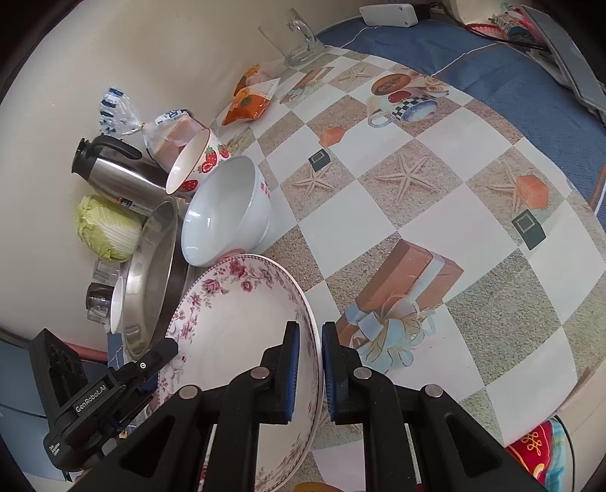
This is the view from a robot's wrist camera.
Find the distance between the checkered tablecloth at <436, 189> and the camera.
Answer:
approximately 14.5 cm
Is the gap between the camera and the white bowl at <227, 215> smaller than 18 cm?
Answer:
no
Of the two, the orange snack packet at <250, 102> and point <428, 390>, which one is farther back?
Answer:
the orange snack packet at <250, 102>
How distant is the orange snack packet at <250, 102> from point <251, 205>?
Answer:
approximately 24.7 cm
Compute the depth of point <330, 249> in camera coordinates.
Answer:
approximately 18.2 cm
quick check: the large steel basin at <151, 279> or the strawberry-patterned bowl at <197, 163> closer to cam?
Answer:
the strawberry-patterned bowl
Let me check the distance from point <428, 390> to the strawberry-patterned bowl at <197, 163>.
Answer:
approximately 30.8 cm
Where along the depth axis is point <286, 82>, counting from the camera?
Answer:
approximately 31.2 cm
